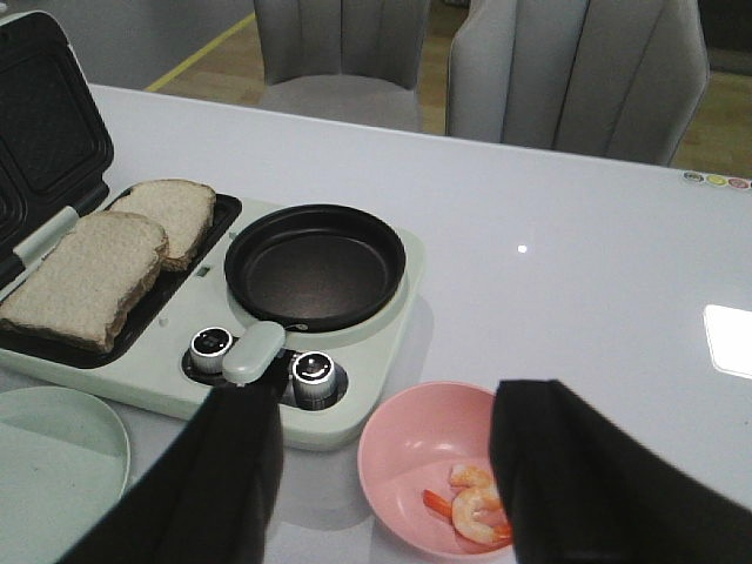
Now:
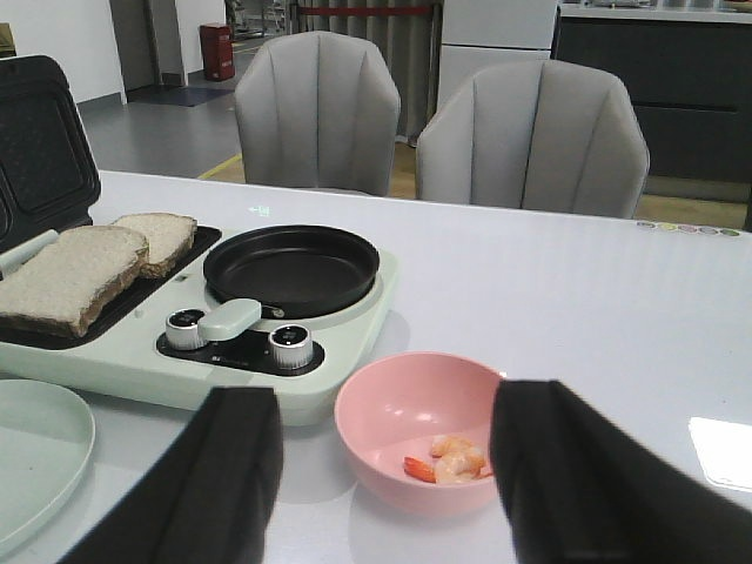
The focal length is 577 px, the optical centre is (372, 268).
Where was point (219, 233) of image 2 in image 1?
[238, 203]
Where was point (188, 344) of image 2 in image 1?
[213, 367]
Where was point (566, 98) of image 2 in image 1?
out of view
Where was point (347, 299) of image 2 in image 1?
[372, 307]
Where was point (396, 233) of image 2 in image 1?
[423, 184]
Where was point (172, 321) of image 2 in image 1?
[196, 345]
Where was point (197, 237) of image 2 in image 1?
[217, 210]
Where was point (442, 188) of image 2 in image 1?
[475, 100]
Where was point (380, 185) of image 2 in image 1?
[408, 75]
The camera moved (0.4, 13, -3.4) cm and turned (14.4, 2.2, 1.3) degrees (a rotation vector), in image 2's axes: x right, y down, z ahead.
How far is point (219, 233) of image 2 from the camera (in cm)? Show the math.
In image 1: (238, 203)
Lens distortion: small
With the camera's turn undone = (238, 203) rotated by (-14.4, -2.2, -1.3) degrees = (214, 352)
Parallax in y = 352 − 233 = 119 px
Pixels from centre = 352 − 268 = 84 px
Depth = (focal length × move down − pixels from centre × move ahead) ÷ parallax = (577 × 13 − 84 × (-3.4)) ÷ 119 = (7501 − (-285.6)) ÷ 119 = 7786.6 ÷ 119 = 65.4 cm
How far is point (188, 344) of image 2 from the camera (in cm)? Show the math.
In image 1: (213, 367)
Lens distortion: small
With the camera's turn undone = (213, 367) rotated by (-14.4, -2.2, -1.3) degrees = (179, 533)
Parallax in y = 533 − 344 = 189 px
Pixels from centre = 533 − 268 = 265 px
Depth = (focal length × move down − pixels from centre × move ahead) ÷ parallax = (577 × 13 − 265 × (-3.4)) ÷ 189 = (7501 − (-901)) ÷ 189 = 8402 ÷ 189 = 44.5 cm
